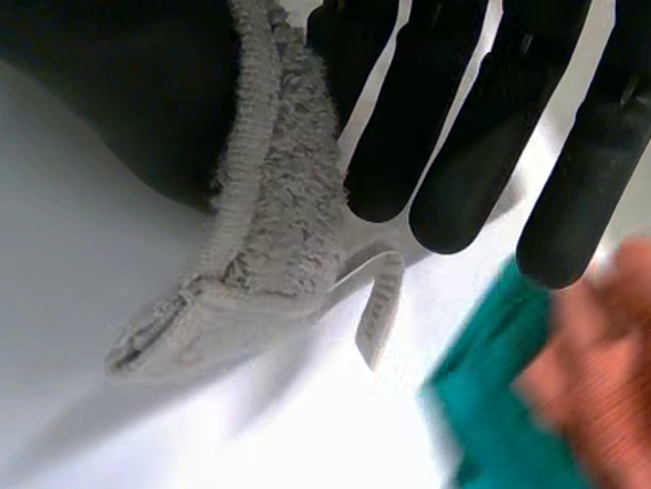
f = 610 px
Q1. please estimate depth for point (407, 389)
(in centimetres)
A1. 26.0 centimetres

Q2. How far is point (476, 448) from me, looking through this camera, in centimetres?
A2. 24.5 centimetres

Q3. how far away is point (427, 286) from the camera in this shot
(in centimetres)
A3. 30.4 centimetres

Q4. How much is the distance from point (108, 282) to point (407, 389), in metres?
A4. 0.138 metres

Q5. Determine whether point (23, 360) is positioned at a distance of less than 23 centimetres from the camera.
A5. yep

